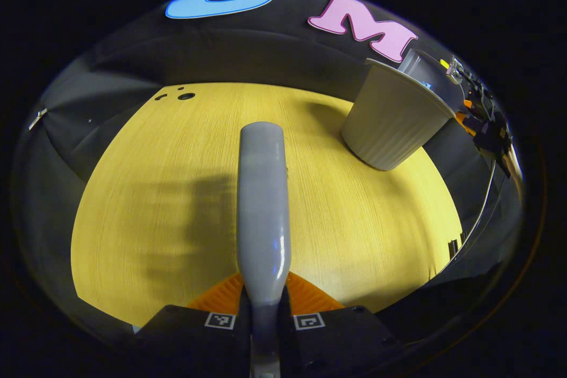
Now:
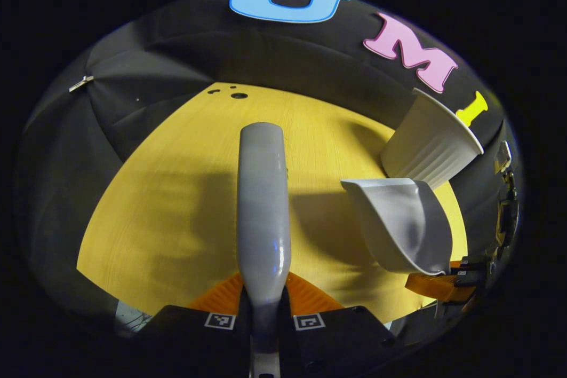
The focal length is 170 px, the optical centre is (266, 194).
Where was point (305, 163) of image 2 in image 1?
hidden
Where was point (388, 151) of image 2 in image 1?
[349, 125]
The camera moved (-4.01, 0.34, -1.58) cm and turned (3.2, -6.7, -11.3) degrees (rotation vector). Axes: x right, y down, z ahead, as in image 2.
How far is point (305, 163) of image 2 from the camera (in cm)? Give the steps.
Match in image 1: hidden, so can't triangulate
Depth: about 32.1 cm
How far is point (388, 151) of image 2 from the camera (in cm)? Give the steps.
Match in image 1: (349, 125)
Lens distortion: too large to triangulate
Depth: about 34.1 cm
